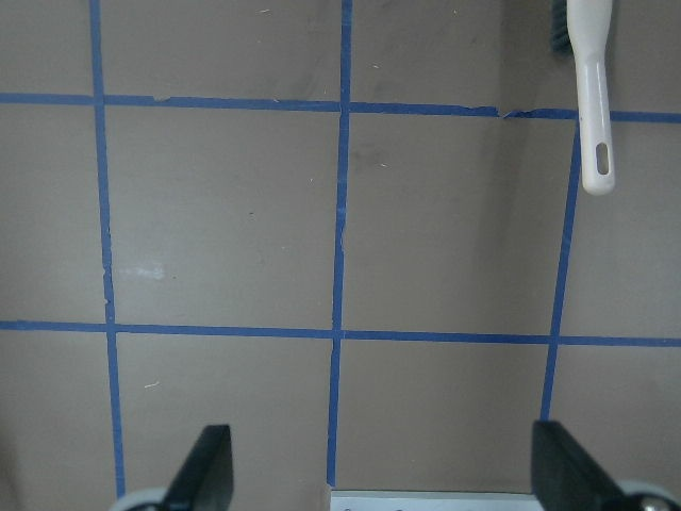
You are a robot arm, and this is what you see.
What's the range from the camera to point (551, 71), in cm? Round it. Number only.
48
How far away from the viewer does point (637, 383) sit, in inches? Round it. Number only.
22
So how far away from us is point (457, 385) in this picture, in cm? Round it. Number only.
55
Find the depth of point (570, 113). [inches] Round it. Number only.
19
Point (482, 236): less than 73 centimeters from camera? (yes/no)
yes
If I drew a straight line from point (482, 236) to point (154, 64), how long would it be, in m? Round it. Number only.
0.37
